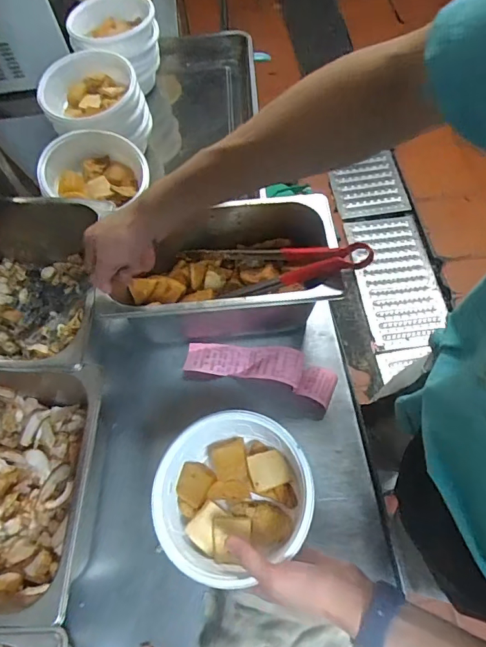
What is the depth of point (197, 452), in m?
0.457
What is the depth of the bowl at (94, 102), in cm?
78.9
